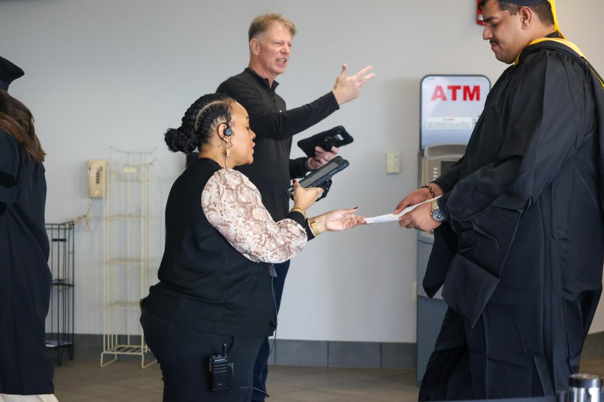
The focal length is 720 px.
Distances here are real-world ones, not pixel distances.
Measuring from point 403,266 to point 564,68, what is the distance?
270cm

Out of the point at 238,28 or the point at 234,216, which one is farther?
the point at 238,28

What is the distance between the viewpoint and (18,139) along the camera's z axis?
113 inches

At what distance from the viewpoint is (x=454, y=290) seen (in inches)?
92.7

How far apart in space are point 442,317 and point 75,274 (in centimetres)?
256

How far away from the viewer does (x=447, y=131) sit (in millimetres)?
4613

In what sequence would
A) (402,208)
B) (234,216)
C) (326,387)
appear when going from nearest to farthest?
(234,216)
(402,208)
(326,387)

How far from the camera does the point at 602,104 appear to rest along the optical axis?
2230mm

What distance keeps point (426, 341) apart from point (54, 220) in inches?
106

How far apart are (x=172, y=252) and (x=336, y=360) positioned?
9.31 feet

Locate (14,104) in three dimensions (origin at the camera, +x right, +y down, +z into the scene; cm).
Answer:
(-116, -39, 291)

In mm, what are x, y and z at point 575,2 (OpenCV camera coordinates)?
(1814, -1317, 4766)

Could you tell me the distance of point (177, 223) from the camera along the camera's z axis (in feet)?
7.45

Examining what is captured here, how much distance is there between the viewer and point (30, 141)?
292cm

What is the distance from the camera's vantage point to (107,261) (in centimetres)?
495

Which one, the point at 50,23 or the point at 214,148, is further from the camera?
the point at 50,23

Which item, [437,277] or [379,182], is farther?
[379,182]

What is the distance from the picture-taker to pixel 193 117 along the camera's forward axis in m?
2.40

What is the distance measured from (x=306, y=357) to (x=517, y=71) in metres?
3.04

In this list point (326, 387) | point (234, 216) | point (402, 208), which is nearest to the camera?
point (234, 216)

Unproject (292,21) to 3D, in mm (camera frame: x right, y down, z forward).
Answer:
(-62, -1198, 4797)

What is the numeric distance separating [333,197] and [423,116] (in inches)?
31.3

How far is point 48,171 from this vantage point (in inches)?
198
